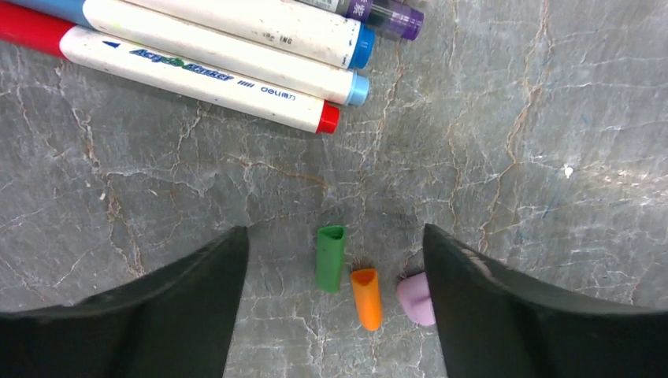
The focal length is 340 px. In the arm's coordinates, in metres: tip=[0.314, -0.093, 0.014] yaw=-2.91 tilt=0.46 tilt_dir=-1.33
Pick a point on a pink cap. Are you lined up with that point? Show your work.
Pink cap: at (415, 299)
Spot straight below the gripper: (334, 230)
Offset right in the image ≈ 0.037 m
Offset up in the image ≈ -0.031 m
Image right, in the arm's axes = (cos(yaw), sin(yaw)) = (cos(-2.91), sin(-2.91)) = (-0.973, -0.230)
Image up, in the arm's axes = (-sin(yaw), cos(yaw)) = (0.230, -0.973)
Move = offset right × image right + offset up × image up = 0.037 × (-0.973, -0.230) + (-0.031) × (0.230, -0.973) = (-0.043, 0.022) m
Target = tip + move = (0.314, -0.093) + (-0.043, 0.022) = (0.271, -0.071) m
Distance to move = √((-0.043)² + 0.022²) = 0.048 m
Lined up (within 0.02 m)? 0.048 ≥ 0.02, so no
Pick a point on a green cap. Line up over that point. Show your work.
Green cap: at (329, 258)
Spot straight below the gripper: (334, 230)
Offset right in the image ≈ -0.002 m
Offset up in the image ≈ -0.013 m
Image right, in the arm's axes = (cos(yaw), sin(yaw)) = (cos(-2.91), sin(-2.91)) = (-0.973, -0.230)
Image up, in the arm's axes = (-sin(yaw), cos(yaw)) = (0.230, -0.973)
Move = offset right × image right + offset up × image up = -0.002 × (-0.973, -0.230) + (-0.013) × (0.230, -0.973) = (-0.001, 0.013) m
Target = tip + move = (0.314, -0.093) + (-0.001, 0.013) = (0.313, -0.080) m
Distance to move = √((-0.001)² + 0.013²) = 0.013 m
Lined up before the move (within 0.02 m)? 0.013 < 0.02, so yes
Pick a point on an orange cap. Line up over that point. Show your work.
Orange cap: at (366, 298)
Spot straight below the gripper: (334, 230)
Offset right in the image ≈ 0.015 m
Offset up in the image ≈ -0.034 m
Image right, in the arm's axes = (cos(yaw), sin(yaw)) = (cos(-2.91), sin(-2.91)) = (-0.973, -0.230)
Image up, in the arm's axes = (-sin(yaw), cos(yaw)) = (0.230, -0.973)
Move = offset right × image right + offset up × image up = 0.015 × (-0.973, -0.230) + (-0.034) × (0.230, -0.973) = (-0.022, 0.030) m
Target = tip + move = (0.314, -0.093) + (-0.022, 0.030) = (0.292, -0.063) m
Distance to move = √((-0.022)² + 0.030²) = 0.037 m
Lined up before the move (within 0.02 m)? 0.037 ≥ 0.02, so no
